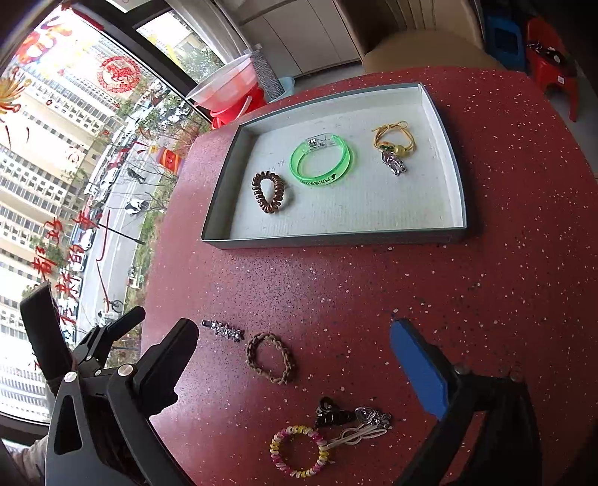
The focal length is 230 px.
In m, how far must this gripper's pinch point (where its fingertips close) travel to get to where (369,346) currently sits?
0.096

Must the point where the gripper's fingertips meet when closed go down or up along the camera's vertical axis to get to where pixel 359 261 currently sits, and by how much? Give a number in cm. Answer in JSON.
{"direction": "up", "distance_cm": 3.0}

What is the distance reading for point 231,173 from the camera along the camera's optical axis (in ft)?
1.060

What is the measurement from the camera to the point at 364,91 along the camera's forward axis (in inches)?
9.30

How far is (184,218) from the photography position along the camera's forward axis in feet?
1.244

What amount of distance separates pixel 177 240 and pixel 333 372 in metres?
0.327

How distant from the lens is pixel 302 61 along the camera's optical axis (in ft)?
3.704

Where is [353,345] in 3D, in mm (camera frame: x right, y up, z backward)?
(54, -81, -190)

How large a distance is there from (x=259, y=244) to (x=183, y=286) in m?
0.158

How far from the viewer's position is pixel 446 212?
7.14 inches

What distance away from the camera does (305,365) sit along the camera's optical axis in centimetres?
20.4

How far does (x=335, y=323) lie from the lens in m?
0.204

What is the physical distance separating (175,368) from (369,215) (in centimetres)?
20.6

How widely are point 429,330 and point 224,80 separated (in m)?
1.071

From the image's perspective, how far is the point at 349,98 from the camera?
9.96 inches

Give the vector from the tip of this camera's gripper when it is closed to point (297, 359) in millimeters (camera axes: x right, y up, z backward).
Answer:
(3, -66, -81)

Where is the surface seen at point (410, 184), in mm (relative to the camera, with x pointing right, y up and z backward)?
(120, 72, -205)

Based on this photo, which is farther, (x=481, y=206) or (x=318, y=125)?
(x=318, y=125)

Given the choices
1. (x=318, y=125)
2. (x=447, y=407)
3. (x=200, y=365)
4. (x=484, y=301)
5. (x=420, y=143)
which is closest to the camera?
(x=447, y=407)

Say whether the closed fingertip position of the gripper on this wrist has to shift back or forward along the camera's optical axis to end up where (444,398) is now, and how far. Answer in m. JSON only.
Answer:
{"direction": "back", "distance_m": 0.073}

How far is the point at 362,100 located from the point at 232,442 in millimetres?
474

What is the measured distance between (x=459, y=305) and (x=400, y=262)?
6.9 cm

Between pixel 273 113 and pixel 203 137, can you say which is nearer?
pixel 273 113

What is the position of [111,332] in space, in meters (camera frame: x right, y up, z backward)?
(-0.191, -0.082, -0.176)

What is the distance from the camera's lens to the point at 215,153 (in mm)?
406

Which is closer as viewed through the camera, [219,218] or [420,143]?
[420,143]

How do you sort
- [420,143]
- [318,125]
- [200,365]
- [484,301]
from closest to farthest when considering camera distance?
[484,301] < [420,143] < [200,365] < [318,125]
